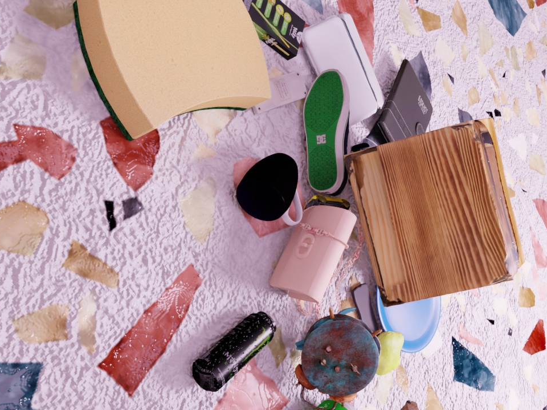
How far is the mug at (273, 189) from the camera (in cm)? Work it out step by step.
Edges: (270, 154), (270, 221)
True size: about 10.8 cm
Size in pixels = 221 - 154 = 67 px
Focal length: about 520 px
Depth = focal length * true size / size in pixels = 520 * 10.8 / 67 = 83.8 cm
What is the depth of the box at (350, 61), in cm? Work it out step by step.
Edges: (323, 20), (367, 118)
True size: about 21.5 cm
Size in pixels = sqrt((367 - 323)^2 + (118 - 20)^2) = 107 px
Depth = focal length * true size / size in pixels = 520 * 21.5 / 107 = 104.5 cm
